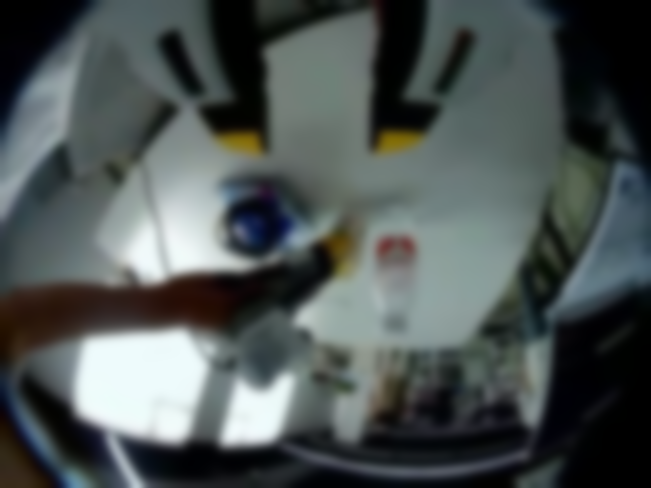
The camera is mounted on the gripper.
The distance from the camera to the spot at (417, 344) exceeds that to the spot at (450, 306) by 0.335 meters.
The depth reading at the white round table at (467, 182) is 0.221 meters.
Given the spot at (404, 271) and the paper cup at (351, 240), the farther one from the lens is the paper cup at (351, 240).
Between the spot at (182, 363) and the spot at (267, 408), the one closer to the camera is the spot at (182, 363).
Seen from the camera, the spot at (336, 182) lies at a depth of 0.279 meters.
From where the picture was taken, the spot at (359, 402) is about 4.567 meters away.
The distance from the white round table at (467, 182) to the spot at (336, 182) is 0.179 meters.
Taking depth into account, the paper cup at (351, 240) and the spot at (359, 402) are 6.101 meters apart.
